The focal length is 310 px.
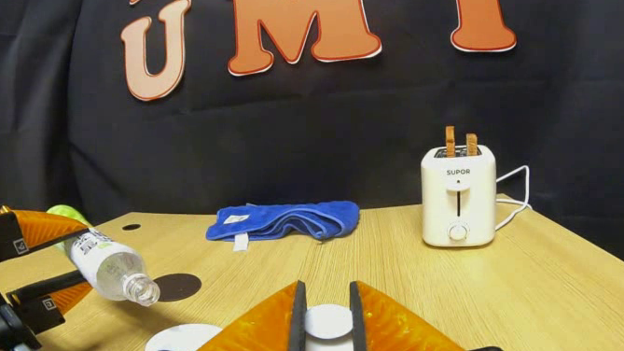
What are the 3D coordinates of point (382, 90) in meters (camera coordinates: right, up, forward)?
(0.139, 0.189, 0.552)

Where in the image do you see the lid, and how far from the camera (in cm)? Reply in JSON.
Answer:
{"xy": [329, 321], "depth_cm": 11.9}

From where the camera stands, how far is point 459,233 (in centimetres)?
37.4

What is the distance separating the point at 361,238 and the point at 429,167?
190 mm

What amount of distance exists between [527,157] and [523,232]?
212mm

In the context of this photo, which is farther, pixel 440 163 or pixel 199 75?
pixel 199 75

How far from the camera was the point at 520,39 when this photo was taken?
42.4 centimetres

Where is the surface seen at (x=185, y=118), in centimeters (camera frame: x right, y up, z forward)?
(-32.4, 16.0, 69.7)

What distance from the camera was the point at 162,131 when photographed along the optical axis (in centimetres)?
72.2

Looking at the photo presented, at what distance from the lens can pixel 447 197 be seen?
38.2 cm

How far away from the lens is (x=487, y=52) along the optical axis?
18.14 inches

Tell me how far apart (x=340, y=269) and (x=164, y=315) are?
25.7cm

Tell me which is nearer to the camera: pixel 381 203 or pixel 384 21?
pixel 384 21

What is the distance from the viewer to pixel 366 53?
1.770 ft

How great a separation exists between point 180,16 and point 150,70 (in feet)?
0.622

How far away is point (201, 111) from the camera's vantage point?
0.680m

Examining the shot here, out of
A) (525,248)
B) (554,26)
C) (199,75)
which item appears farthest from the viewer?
(199,75)

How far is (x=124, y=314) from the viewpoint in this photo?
0.305 metres
